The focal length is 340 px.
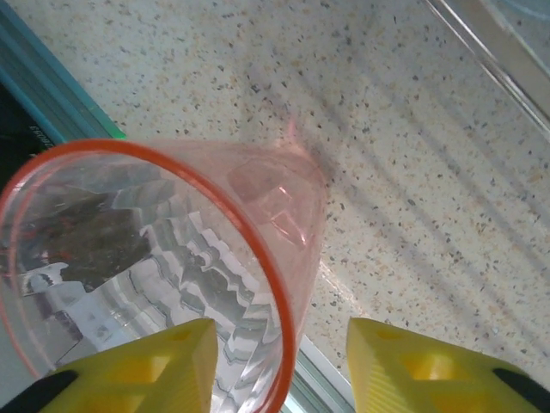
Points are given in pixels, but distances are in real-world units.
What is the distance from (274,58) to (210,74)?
0.041 metres

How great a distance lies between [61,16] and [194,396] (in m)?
0.256

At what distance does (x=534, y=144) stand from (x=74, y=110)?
0.282 meters

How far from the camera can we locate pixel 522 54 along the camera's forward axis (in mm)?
157

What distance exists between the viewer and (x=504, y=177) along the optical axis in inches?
6.75

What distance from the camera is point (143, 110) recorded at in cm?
22.0

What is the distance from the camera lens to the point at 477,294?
19.0 centimetres

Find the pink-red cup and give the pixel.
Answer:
(162, 257)

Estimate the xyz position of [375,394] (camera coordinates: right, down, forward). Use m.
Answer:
(0.020, 0.038, 0.068)

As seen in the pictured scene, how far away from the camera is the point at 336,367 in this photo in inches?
8.96

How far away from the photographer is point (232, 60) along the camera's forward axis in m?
0.196

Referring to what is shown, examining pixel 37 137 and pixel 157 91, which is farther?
pixel 37 137

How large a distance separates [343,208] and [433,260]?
5.9cm

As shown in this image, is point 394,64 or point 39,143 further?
point 39,143

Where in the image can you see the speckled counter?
[430,173]

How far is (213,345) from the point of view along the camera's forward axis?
0.089m

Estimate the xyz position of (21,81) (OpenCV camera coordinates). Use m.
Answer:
(-0.185, -0.093, 0.242)

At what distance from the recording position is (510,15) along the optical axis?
0.154m

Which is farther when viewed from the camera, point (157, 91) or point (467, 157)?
point (157, 91)
